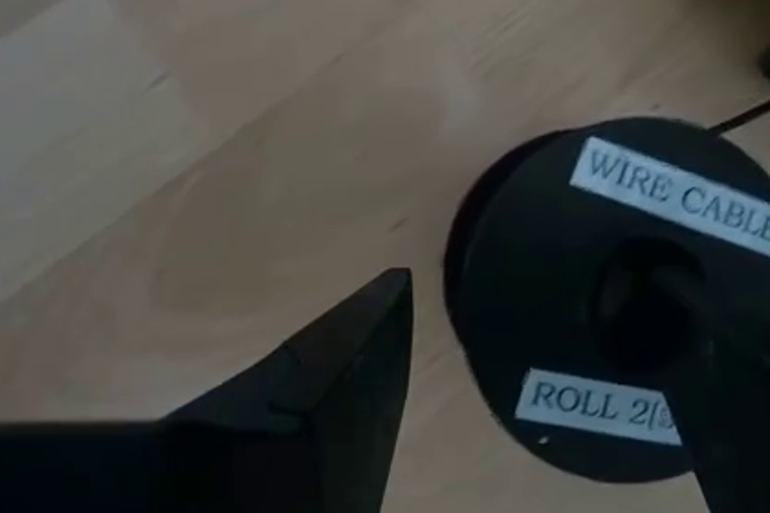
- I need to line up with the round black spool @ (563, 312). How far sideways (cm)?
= 0.6 right
